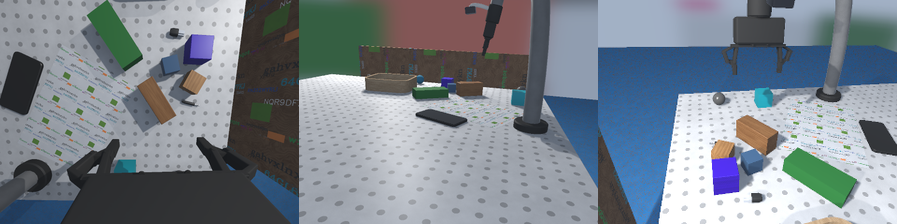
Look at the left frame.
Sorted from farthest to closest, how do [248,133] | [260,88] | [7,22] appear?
[248,133]
[260,88]
[7,22]

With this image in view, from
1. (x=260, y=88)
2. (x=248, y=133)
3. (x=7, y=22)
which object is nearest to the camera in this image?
(x=7, y=22)

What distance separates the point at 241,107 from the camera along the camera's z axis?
2.188ft

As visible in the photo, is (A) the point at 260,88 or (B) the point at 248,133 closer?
(A) the point at 260,88

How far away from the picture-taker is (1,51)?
0.292 meters

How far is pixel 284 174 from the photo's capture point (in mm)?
447

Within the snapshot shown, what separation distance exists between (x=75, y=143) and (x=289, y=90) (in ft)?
2.492

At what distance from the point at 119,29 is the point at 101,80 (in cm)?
12.5

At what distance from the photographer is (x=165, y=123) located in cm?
32.4

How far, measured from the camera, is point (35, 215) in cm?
134.2

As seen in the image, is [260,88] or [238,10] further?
[260,88]

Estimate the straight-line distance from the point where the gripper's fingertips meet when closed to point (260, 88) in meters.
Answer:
0.667

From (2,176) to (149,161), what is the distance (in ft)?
1.399

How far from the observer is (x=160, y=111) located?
0.265m

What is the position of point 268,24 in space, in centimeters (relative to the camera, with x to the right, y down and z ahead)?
(53.3, -39.3, 52.3)

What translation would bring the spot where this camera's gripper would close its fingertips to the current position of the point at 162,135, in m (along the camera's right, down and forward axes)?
(0.025, 0.027, 0.175)

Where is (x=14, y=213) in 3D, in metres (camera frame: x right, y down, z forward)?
(-1.540, 1.151, 1.333)

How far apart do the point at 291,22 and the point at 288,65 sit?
0.532 ft

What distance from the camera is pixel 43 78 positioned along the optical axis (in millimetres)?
303

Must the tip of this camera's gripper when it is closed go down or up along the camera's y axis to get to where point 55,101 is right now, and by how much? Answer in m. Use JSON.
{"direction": "up", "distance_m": 0.068}

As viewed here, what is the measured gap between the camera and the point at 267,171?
51.3 cm

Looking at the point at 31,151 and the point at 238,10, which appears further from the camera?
the point at 31,151

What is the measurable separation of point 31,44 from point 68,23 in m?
0.106

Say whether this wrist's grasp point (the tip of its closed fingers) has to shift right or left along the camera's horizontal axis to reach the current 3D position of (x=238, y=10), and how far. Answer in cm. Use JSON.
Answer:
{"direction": "right", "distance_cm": 20.8}

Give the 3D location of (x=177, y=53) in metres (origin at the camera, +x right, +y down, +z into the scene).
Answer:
(0.071, -0.149, 0.299)

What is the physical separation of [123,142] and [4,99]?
32.4 centimetres

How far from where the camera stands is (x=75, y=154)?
1.092 ft
